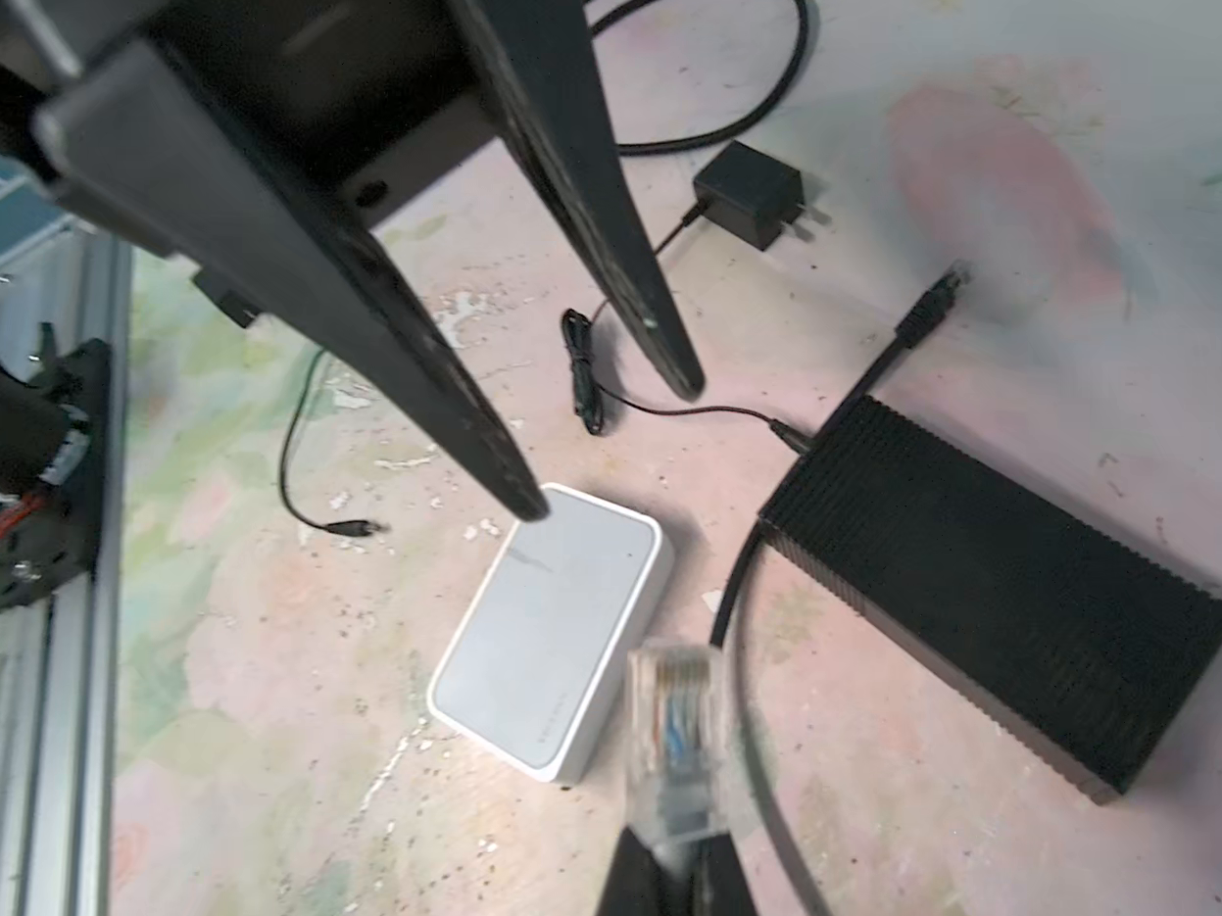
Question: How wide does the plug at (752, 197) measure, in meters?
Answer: 0.056

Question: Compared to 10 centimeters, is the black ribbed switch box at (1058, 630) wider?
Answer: no

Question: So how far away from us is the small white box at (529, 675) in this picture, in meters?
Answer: 0.265

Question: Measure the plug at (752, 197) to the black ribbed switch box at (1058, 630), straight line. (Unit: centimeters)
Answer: 23.4

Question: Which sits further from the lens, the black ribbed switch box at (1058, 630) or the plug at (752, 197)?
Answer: plug

